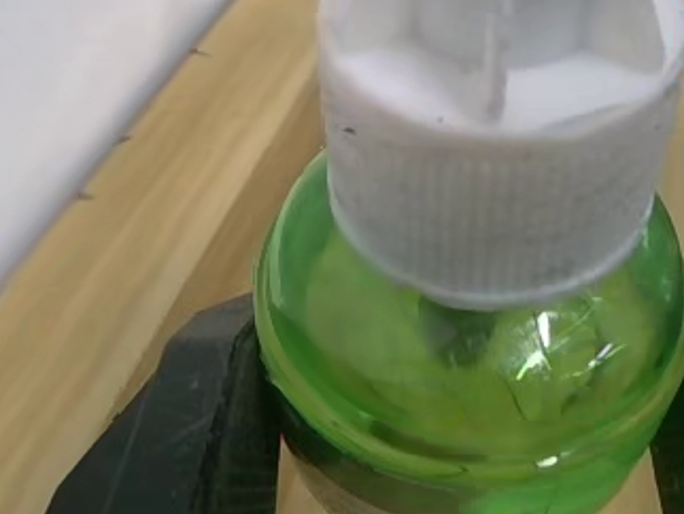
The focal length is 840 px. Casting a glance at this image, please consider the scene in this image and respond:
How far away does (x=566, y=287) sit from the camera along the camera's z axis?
0.06 metres

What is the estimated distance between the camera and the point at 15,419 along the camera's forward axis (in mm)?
238

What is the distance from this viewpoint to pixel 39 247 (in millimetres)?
281

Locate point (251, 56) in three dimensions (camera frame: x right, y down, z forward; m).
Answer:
(-0.038, -0.085, 0.355)

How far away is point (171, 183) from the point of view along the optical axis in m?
0.30

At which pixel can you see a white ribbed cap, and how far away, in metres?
[500,156], 0.053 metres

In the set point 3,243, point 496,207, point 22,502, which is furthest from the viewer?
point 3,243

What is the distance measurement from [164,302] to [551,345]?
0.701 feet

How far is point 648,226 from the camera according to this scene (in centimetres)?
7.2

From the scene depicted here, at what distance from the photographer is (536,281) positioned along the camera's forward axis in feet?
0.20

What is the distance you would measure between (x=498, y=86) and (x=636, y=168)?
0.040 feet

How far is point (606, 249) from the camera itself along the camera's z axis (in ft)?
0.20

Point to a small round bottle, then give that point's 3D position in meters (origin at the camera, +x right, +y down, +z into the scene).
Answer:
(474, 423), at (0.011, 0.013, 0.067)

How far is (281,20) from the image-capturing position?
37.2cm

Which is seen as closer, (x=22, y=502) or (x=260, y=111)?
(x=22, y=502)

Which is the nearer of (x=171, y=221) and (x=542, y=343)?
(x=542, y=343)

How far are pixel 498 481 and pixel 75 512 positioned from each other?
0.03 meters

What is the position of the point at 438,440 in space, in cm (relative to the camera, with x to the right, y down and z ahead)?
(0.8, 1.5, 6.8)
